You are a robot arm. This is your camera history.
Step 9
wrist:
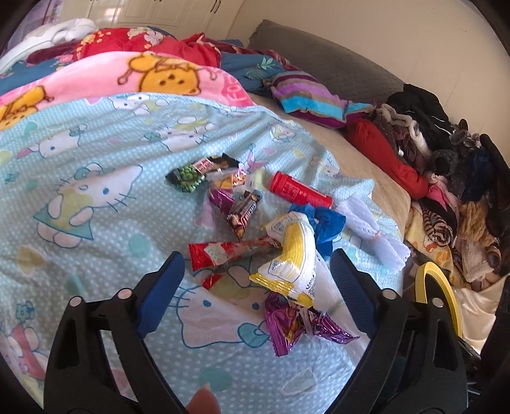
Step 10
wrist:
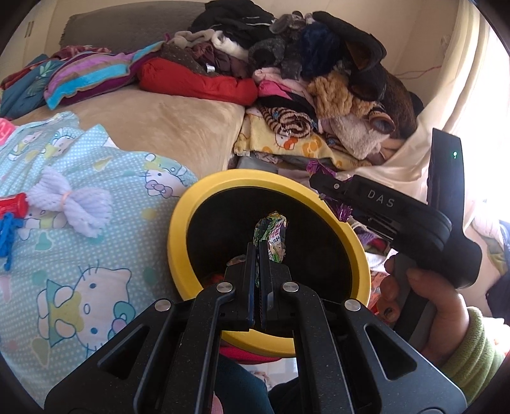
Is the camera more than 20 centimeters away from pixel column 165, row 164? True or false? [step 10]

True

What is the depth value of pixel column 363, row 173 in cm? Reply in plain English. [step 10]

Pixel column 363, row 173 has a depth from the camera of 71.2 centimeters.

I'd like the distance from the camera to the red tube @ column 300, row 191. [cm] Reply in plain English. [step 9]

Along the camera's viewing axis, the red tube @ column 300, row 191 is 26.4 centimeters out.

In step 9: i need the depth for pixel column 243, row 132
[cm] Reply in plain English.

The camera is separated from pixel column 243, row 132 by 32.9 centimeters.

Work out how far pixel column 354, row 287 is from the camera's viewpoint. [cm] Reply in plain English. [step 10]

The camera sees pixel column 354, row 287 at a depth of 22.2 centimeters.

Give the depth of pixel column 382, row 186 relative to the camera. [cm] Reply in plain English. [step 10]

The distance from the camera to pixel column 382, row 186 is 11.0 centimeters.

